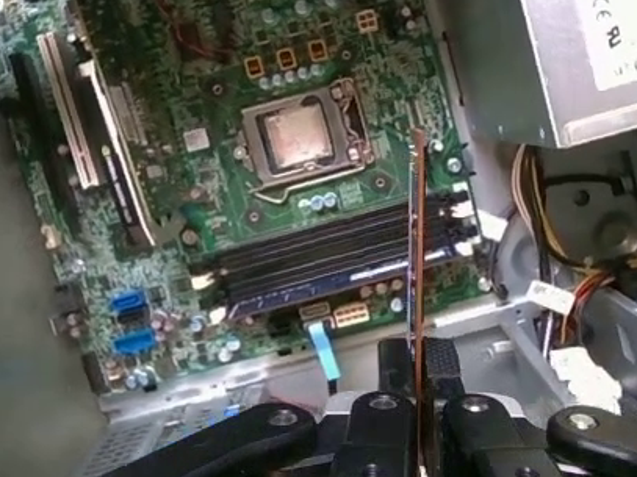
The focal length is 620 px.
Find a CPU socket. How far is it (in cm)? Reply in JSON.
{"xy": [307, 135], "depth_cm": 34.9}
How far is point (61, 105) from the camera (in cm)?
33.4
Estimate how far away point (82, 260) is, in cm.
35.5
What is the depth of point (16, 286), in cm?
32.2
